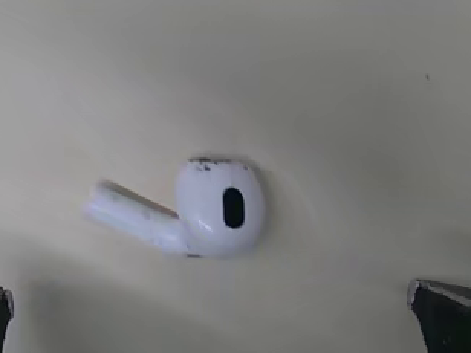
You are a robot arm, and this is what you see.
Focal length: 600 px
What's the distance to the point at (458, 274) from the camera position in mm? 107mm
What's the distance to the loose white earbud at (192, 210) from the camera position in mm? 100mm
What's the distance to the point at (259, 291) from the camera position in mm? 106mm
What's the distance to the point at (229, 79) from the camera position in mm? 103mm
